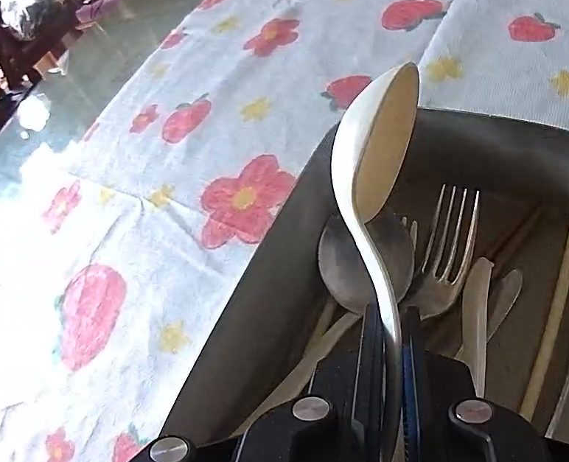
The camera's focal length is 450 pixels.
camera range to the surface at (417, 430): 8 centimeters
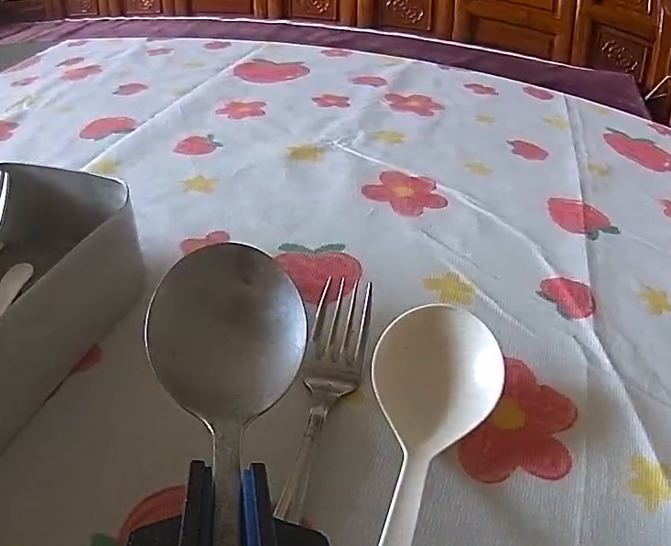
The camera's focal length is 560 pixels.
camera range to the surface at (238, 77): 55 centimeters
